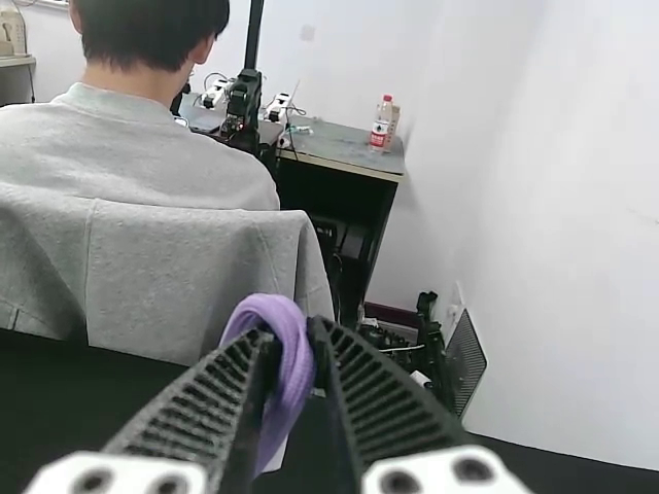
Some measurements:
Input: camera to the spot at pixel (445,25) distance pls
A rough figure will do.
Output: 1.9m
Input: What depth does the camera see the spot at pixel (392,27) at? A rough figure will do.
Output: 2.0m
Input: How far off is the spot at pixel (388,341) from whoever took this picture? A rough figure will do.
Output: 2.1m
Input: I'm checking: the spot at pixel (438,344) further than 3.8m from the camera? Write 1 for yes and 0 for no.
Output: 0
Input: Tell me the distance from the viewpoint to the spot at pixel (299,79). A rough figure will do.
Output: 2.2m
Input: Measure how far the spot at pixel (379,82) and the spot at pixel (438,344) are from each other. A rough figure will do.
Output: 1.2m
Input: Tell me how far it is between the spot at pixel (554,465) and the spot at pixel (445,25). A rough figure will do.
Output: 1.8m
